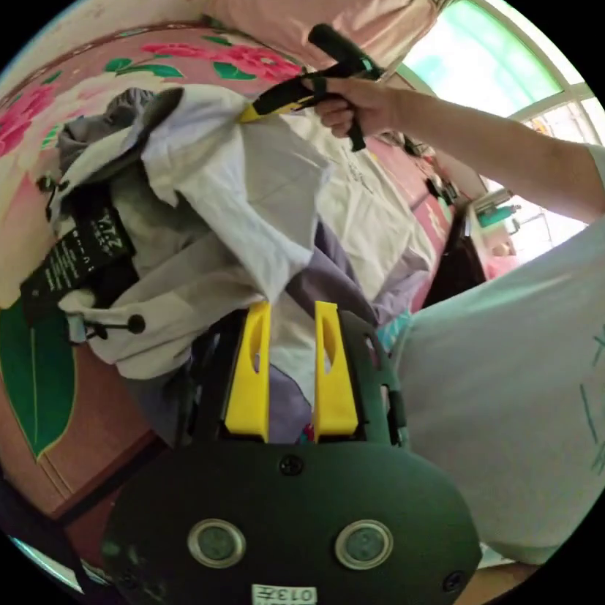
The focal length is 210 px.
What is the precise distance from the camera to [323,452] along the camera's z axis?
0.05 meters

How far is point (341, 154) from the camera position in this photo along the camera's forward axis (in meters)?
0.43

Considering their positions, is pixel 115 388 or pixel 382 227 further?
pixel 382 227

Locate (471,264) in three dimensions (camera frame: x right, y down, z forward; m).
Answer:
(0.737, -0.166, 0.721)

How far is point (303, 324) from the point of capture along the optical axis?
0.812 ft

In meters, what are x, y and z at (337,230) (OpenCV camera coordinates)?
(0.065, -0.130, 0.361)

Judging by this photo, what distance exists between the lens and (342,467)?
1.74 inches

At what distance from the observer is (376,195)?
1.560ft

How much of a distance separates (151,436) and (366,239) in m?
0.48

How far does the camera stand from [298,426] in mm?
214

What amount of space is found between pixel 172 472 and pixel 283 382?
0.17 m

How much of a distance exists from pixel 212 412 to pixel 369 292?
35.1cm

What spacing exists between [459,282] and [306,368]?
3.223 ft

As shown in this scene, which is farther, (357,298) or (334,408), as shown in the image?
(357,298)

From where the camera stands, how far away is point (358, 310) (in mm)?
272

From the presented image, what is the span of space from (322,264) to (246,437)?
229 mm

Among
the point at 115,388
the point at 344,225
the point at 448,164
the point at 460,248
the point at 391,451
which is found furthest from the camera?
the point at 448,164

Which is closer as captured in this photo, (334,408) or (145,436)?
(334,408)

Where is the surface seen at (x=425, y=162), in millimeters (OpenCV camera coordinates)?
(739, -830, 941)

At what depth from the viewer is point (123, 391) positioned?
0.17 metres

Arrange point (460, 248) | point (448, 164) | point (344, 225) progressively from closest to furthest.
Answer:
1. point (344, 225)
2. point (460, 248)
3. point (448, 164)

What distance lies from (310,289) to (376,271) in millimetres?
209

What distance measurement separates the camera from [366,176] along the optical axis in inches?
18.70
